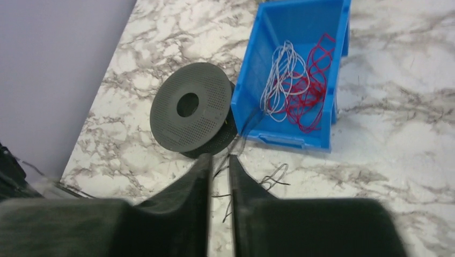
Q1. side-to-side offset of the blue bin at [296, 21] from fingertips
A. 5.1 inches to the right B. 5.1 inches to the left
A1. A

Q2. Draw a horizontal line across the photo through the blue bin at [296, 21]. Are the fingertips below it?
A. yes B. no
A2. A

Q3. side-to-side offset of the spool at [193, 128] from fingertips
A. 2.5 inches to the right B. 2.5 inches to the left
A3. B

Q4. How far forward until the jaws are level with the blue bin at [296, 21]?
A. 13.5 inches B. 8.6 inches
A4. A

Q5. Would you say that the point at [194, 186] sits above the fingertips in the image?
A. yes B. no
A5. B

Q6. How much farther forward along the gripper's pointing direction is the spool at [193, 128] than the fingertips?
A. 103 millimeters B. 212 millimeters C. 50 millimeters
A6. B

